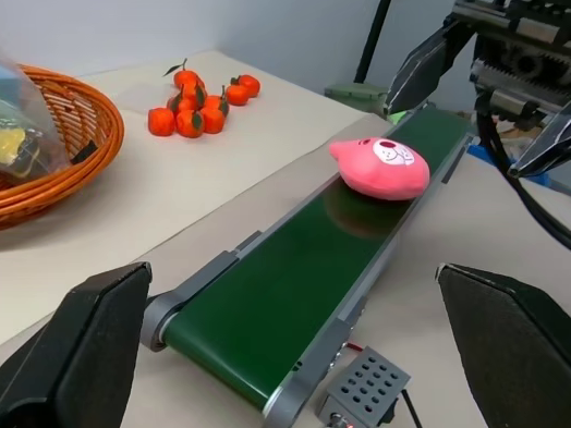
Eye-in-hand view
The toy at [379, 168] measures 5.6 cm across.
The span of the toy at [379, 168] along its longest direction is 8.1 cm.
